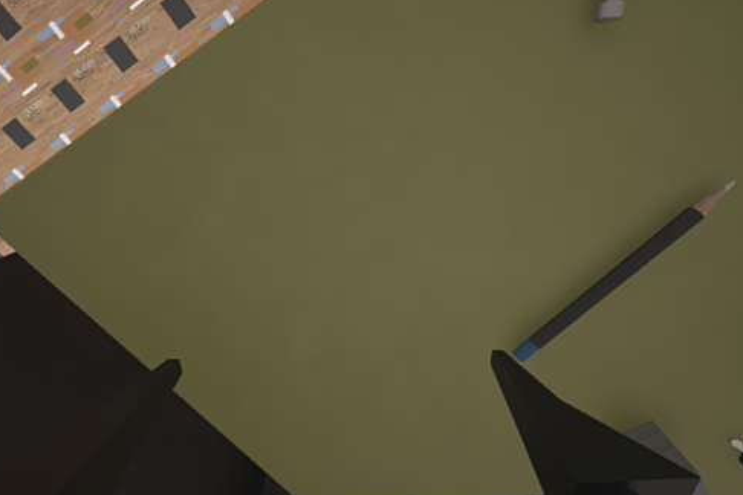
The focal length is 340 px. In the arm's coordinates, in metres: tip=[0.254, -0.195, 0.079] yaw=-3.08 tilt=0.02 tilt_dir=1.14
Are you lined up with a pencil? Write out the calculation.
Pencil: pixel (619, 274)
Where the gripper would land: (351, 252)
Gap right in the image ≈ 0.153 m
Gap up in the image ≈ -0.011 m
Image right, in the arm's axes = (cos(yaw), sin(yaw)) = (cos(-3.08), sin(-3.08)) = (-0.998, -0.062)
Image up, in the arm's axes = (-sin(yaw), cos(yaw)) = (0.062, -0.998)
Move = gap right · image right + gap up · image up = 0.153 · (-0.998, -0.062) + (-0.011) · (0.062, -0.998) = (-0.153, 0.001) m
Target = tip + move = (0.254, -0.195) + (-0.153, 0.001) = (0.101, -0.194) m
Length of the move = √((-0.153)² + 0.001²) = 0.153 m
Lined up (within 0.02 m)? 0.153 ≥ 0.02, so no
